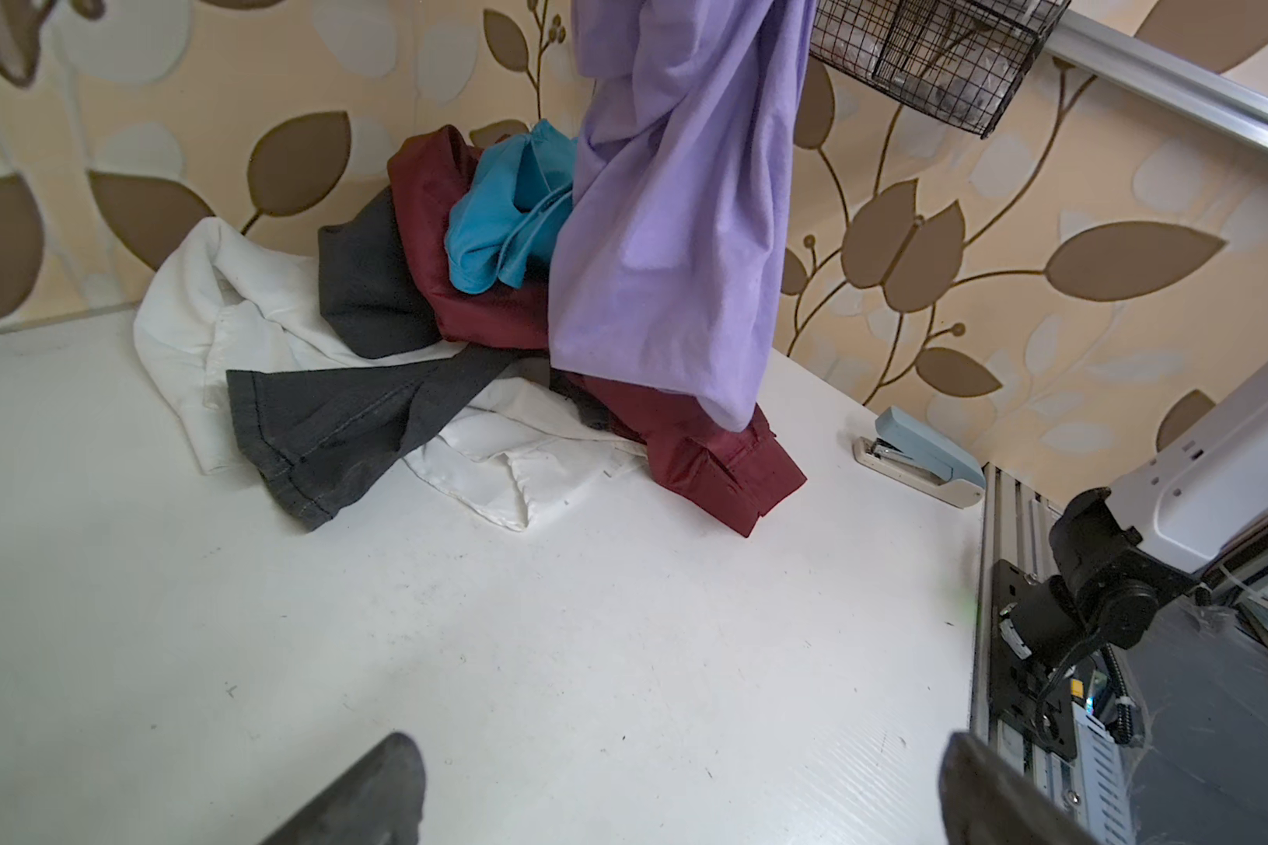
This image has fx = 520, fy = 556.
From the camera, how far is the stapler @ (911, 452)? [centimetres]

About 59.6 centimetres.

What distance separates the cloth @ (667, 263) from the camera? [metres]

0.330 metres or so.

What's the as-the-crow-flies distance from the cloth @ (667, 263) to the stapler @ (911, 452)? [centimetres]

I get 39.4 centimetres.

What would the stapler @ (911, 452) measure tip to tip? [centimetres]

Maybe 14.1 centimetres.

